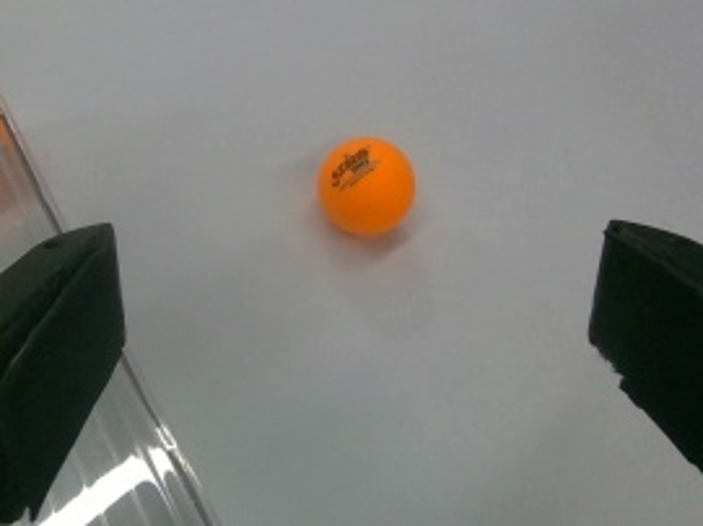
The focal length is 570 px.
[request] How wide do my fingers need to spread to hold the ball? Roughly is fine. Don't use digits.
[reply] Four centimetres.
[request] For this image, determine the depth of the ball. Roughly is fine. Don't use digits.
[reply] Twenty-two centimetres.
